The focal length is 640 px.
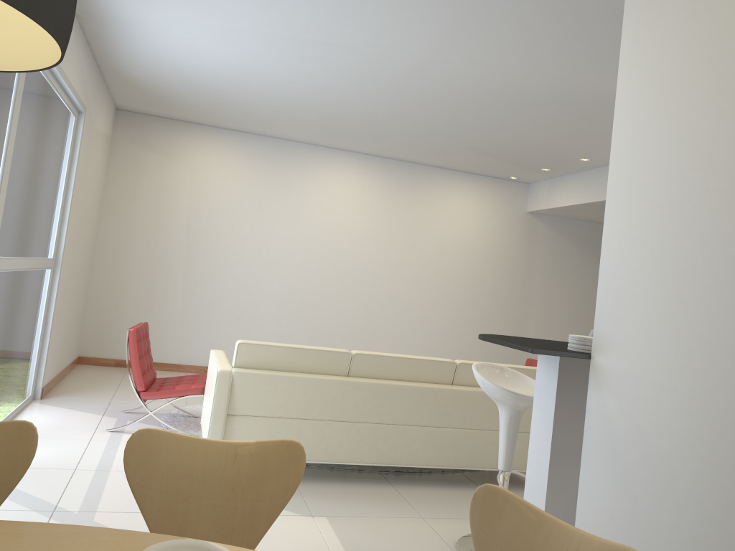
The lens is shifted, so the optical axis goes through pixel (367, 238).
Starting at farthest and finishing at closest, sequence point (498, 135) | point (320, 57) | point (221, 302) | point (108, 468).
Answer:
point (221, 302), point (498, 135), point (320, 57), point (108, 468)

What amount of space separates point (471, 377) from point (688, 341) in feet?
8.53

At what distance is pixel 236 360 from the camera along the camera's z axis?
4.15 metres

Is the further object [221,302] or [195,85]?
[221,302]

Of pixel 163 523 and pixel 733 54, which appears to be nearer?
pixel 163 523

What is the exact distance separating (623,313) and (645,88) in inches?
35.1

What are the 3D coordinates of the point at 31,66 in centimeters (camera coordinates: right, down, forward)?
(-63, -32, 119)

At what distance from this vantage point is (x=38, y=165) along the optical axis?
15.5 ft

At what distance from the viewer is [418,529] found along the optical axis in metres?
3.73

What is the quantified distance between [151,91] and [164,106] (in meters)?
0.62

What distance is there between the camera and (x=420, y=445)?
4487mm

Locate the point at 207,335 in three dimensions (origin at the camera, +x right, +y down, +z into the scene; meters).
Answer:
(-2.06, 1.26, 8.18)

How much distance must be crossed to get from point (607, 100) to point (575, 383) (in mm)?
3198

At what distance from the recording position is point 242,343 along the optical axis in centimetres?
414

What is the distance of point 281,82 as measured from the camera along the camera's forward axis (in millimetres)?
6041

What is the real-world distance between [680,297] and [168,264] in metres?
6.91

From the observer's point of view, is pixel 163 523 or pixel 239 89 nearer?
pixel 163 523

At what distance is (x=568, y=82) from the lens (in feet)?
16.8

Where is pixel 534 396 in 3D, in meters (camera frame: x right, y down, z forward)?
(0.85, 0.80, 3.22)

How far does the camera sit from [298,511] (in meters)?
3.77

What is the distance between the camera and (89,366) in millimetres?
7648

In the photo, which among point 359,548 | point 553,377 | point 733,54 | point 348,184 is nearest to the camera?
point 733,54

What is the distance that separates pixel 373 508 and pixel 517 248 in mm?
6107
